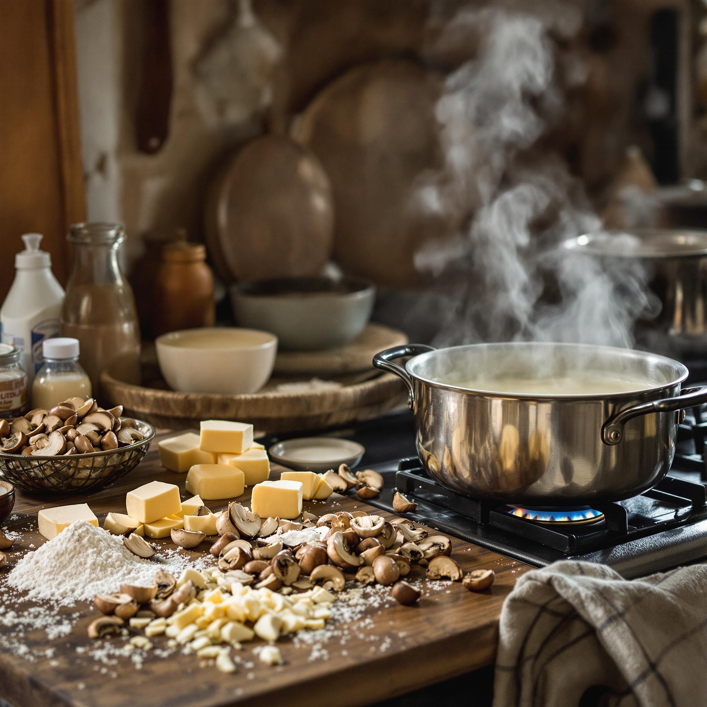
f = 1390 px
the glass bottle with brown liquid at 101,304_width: 9 centimetres
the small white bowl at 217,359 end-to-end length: 15 centimetres
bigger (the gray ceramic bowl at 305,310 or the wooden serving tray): the wooden serving tray
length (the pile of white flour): 18 centimetres
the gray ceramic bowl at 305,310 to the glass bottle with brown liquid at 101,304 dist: 29 centimetres
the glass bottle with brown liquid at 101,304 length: 20 centimetres
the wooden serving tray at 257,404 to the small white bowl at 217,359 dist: 9 centimetres
